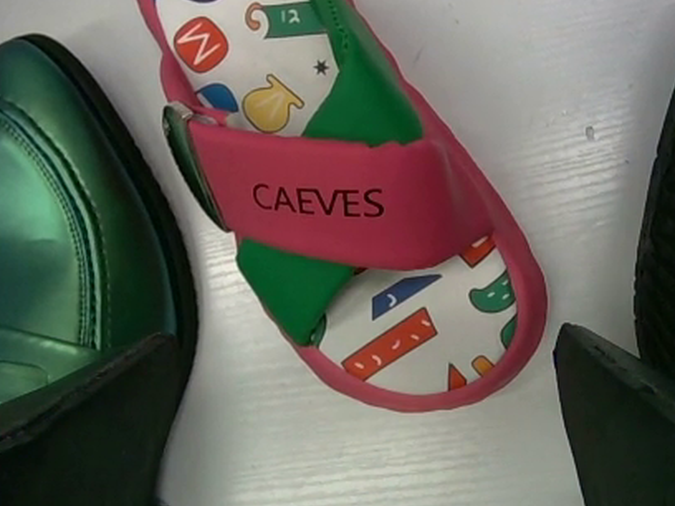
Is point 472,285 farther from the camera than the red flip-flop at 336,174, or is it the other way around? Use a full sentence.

Measured from the camera, the farther of point 472,285 and the red flip-flop at 336,174 is point 472,285.

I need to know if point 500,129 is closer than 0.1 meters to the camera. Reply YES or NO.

NO.

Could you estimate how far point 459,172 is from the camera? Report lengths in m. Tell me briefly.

The z-distance from the camera to point 459,172 is 0.239 meters.

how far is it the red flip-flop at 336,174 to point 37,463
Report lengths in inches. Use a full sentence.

The distance of the red flip-flop at 336,174 from point 37,463 is about 5.2 inches.

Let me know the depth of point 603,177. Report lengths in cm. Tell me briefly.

Point 603,177 appears at a camera distance of 26.9 centimeters.

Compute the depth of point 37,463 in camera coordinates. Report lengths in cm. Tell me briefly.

The range from the camera to point 37,463 is 9.3 centimeters.

